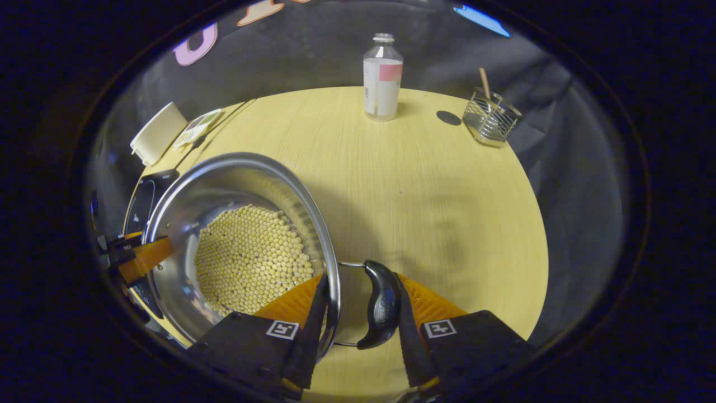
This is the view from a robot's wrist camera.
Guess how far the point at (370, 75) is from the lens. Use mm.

approximately 217mm

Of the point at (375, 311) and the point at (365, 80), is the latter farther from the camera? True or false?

true

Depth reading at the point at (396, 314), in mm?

approximately 96mm

